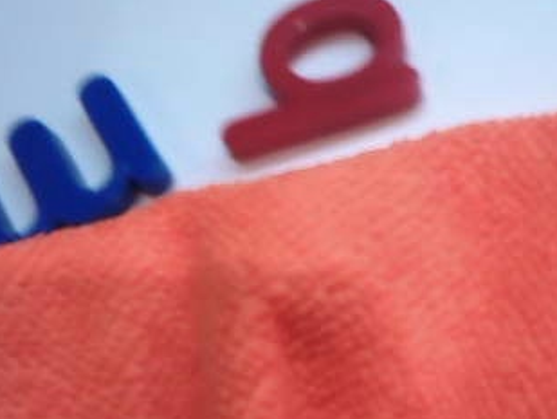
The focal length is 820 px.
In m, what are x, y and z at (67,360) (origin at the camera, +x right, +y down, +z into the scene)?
(-0.028, 0.020, 0.111)

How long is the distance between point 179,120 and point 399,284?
4.4cm

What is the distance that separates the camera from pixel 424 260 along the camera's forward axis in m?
0.114

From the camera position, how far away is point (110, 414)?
4.29 inches

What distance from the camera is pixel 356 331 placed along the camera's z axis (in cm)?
10.9

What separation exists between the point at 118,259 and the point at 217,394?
0.024 meters

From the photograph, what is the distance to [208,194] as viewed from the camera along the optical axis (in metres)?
0.120

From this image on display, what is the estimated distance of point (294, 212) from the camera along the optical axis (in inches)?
4.57

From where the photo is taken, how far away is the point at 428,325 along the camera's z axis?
0.111 meters

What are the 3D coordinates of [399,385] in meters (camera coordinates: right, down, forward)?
(0.016, 0.023, 0.108)

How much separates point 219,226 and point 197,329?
0.049 feet

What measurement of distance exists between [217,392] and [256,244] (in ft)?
0.068

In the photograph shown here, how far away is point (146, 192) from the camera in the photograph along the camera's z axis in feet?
0.417

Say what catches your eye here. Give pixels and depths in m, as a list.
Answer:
- cloth (487, 371): 0.109 m
- red letter (325, 76): 0.127 m
- blue letter (54, 163): 0.129 m

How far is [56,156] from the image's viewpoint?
0.423ft
